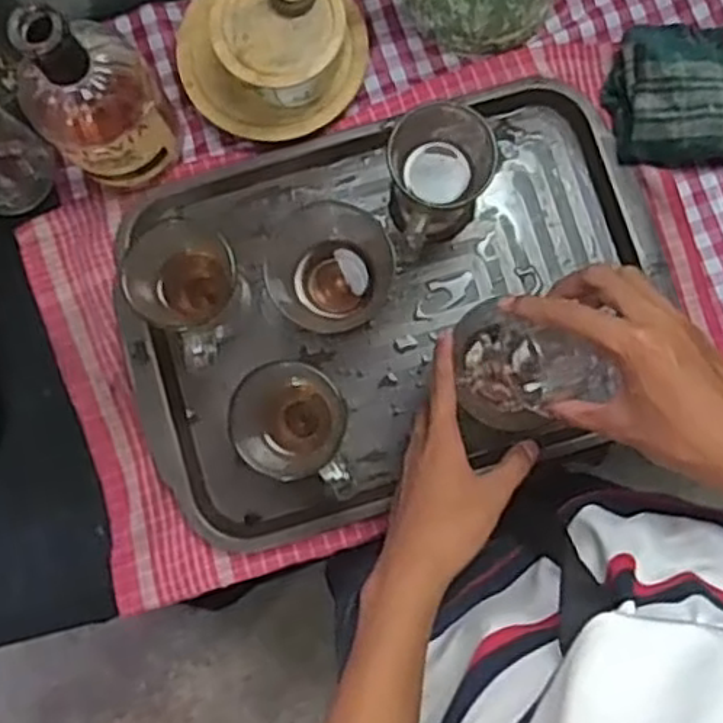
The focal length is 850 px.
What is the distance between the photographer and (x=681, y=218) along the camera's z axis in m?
0.695

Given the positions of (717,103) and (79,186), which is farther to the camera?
(79,186)

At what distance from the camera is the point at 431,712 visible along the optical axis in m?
0.475

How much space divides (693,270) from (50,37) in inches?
20.51

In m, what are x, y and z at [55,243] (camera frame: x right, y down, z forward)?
(-0.258, -0.102, 0.728)

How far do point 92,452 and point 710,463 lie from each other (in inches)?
18.89

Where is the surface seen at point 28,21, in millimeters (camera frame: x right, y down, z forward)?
(-207, -212, 520)

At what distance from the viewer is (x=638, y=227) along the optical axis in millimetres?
688

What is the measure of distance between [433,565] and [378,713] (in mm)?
83

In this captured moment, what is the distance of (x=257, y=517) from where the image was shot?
69.9 centimetres

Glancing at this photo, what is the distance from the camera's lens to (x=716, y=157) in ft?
2.183

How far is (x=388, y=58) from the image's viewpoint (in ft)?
2.355

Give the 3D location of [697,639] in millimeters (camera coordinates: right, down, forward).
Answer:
(131, 106, 337)

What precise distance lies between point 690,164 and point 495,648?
0.448 meters

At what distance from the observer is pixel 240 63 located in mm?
617

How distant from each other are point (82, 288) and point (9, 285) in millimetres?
68

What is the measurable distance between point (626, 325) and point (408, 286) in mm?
283

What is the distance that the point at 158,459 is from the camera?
2.306ft

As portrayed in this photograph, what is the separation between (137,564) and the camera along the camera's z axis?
2.300ft
